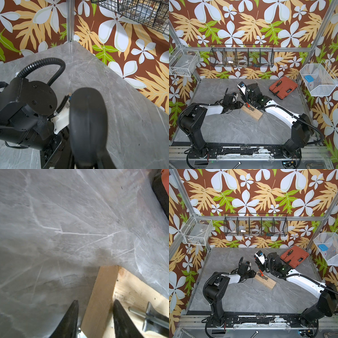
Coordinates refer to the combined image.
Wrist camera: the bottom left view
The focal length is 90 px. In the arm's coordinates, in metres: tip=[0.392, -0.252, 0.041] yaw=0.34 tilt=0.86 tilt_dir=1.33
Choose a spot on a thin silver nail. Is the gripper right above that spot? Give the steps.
Thin silver nail: at (135, 311)
Where the gripper would land: (81, 299)
Gap right in the picture ≈ 0.046 m
Gap up in the picture ≈ -0.010 m
Picture right, in the arm's axes = (cos(yaw), sin(yaw)) = (cos(0.34), sin(0.34)) = (0.943, 0.333)
Picture up, in the arm's axes = (-sin(yaw), cos(yaw)) = (-0.333, 0.943)
Move = gap right · picture right + gap up · picture up = 0.046 · (0.943, 0.333) + (-0.010) · (-0.333, 0.943) = (0.047, 0.006) m
New position = tip + move = (0.392, -0.252) + (0.047, 0.006) = (0.439, -0.246) m
Length of the move = √(0.047² + 0.006²) = 0.047 m
Lined up (within 0.02 m)? 0.047 ≥ 0.02, so no
